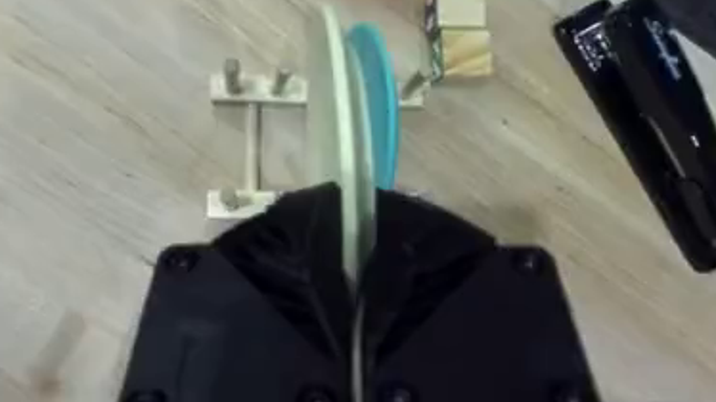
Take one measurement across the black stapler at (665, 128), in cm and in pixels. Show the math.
Actual span ≈ 6.2 cm
Edge pixels: (622, 154), (708, 103)
Span in the image = sqrt((708 - 622)^2 + (154 - 103)^2) = 100 px
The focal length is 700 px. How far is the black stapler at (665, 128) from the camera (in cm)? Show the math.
Distance = focal length * actual span / span in the image = 700 * 6.2 / 100 = 43.4 cm
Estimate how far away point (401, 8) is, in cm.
44.4
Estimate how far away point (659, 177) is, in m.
0.441
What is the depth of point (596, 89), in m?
0.444
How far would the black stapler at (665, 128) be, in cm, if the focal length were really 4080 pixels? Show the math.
Distance = focal length * actual span / span in the image = 4080 * 6.2 / 100 = 253.0 cm
